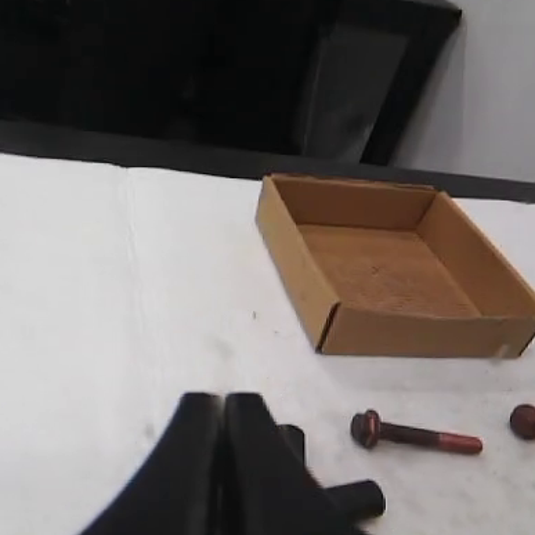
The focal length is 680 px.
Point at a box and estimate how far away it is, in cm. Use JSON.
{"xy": [423, 332], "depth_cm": 41.9}
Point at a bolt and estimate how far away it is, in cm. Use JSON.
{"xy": [415, 434], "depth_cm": 36.5}
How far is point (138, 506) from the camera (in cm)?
7.9
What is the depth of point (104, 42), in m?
1.118
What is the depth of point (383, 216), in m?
0.557
